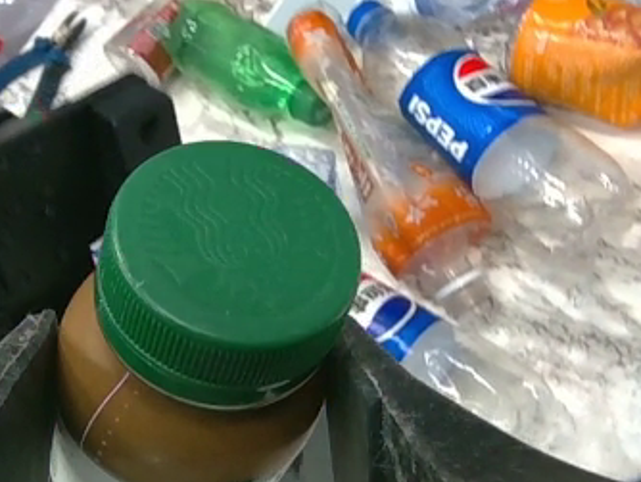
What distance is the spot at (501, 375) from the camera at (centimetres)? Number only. 41.4
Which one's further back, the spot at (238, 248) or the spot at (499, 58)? spot at (499, 58)
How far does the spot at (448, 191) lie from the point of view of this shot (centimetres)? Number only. 43.1
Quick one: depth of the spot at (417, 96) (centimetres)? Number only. 45.6
